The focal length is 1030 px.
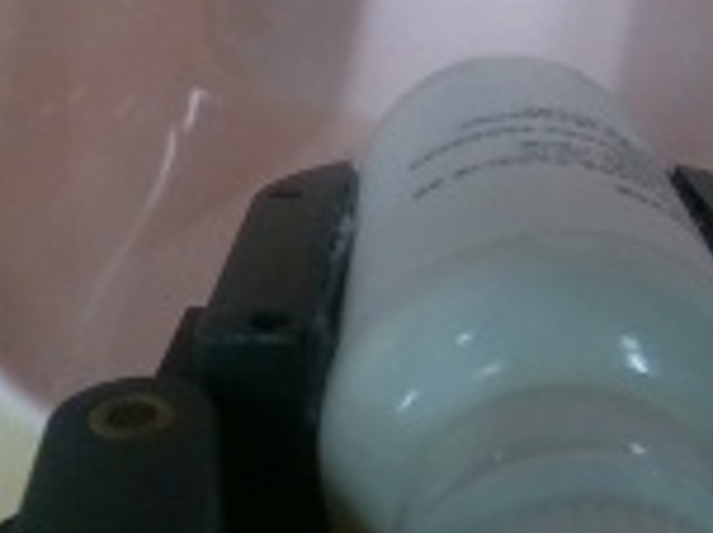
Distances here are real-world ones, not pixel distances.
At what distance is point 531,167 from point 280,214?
26 millimetres

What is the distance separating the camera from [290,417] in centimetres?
7.8

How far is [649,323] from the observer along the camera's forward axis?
0.227 ft

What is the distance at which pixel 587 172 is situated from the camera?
0.082 metres

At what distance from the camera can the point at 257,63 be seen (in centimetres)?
23.3

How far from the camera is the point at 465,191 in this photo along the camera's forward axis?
0.267 ft

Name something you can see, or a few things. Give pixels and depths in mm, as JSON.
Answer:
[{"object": "white bottle", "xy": [540, 351], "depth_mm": 69}]

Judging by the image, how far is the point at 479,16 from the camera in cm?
22.4

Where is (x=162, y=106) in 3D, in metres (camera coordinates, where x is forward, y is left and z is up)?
(0.237, 0.044, 0.037)

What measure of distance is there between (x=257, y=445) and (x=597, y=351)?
27mm

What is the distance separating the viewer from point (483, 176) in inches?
3.24

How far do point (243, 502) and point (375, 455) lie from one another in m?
0.014

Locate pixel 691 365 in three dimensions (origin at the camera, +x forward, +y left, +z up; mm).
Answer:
(69, -23, -7)

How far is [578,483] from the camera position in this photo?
0.202 ft

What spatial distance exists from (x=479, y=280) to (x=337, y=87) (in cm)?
16.8
